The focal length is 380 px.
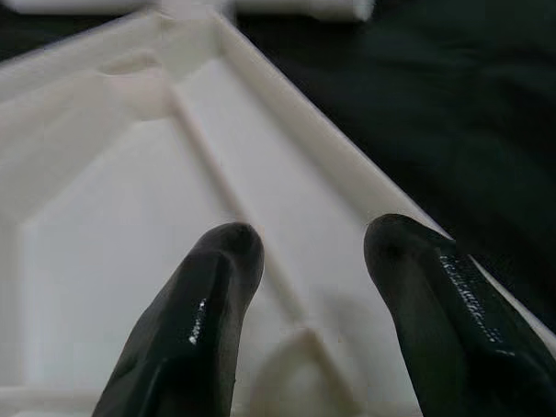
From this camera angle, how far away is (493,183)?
0.564 ft

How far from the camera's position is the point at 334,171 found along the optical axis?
165 millimetres

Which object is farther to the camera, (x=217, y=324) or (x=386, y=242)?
(x=386, y=242)

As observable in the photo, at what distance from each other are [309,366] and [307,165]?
0.09m

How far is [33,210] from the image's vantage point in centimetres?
18.7

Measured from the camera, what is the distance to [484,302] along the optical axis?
6.2 cm

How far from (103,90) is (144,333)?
19.0 centimetres

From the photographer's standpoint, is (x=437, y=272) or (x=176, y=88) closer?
(x=437, y=272)

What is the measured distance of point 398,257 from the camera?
0.08m

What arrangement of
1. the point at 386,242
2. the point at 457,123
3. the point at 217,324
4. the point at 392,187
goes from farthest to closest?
the point at 457,123 > the point at 392,187 > the point at 386,242 > the point at 217,324

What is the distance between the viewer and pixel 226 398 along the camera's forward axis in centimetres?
6.8

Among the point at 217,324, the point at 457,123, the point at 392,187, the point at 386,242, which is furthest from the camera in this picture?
the point at 457,123

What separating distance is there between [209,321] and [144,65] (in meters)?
0.20

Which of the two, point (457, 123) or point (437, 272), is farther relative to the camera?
point (457, 123)

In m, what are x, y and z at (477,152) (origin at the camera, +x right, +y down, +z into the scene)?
(0.101, -0.029, 0.187)

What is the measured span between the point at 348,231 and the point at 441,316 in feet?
0.27

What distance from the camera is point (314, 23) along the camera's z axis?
0.942 feet

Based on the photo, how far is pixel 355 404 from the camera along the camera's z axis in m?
0.10

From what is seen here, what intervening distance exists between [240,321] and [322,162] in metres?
0.10

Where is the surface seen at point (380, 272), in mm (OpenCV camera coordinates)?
(26, 16, 95)

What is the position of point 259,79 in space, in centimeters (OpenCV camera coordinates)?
(-1.0, -7.1, 20.3)

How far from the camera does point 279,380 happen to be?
10.7cm

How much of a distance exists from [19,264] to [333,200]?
0.14 meters
